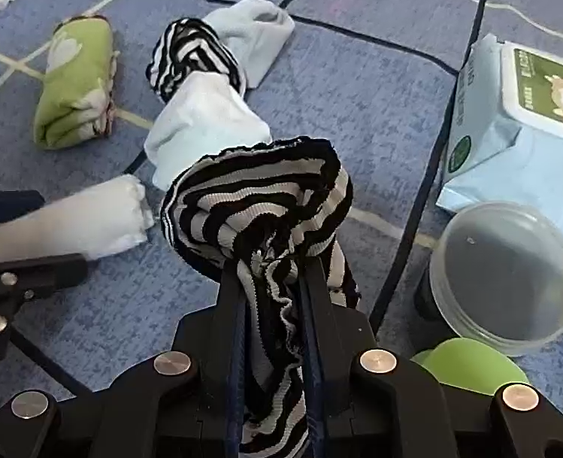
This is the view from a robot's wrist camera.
[request] How much further from the camera does point (93, 65) appear to be than point (65, 250)? Tell me briefly.
[reply] With point (65, 250) set to zero depth, point (93, 65) sits at 5.5 centimeters.
[request] Can you tell me whether point (460, 379) or point (468, 65) is closer to the camera? Tell me briefly.
[reply] Of point (460, 379) and point (468, 65), the shallower in depth is point (460, 379).
[request] Of point (518, 186) and point (206, 51), which has the smaller depth? Tell me briefly.
[reply] For point (518, 186) versus point (206, 51), closer to the camera is point (518, 186).
[request] distance point (489, 292) and point (93, 65)
Tell me briefly.
[reply] As the crow flies, point (489, 292) to point (93, 65) is 26.6 centimeters.
[request] Please compute the straight-line distance between point (518, 186) and point (65, 250). Tell me briefly.
[reply] The estimated distance from point (65, 250) to point (518, 186) is 22.9 centimeters.
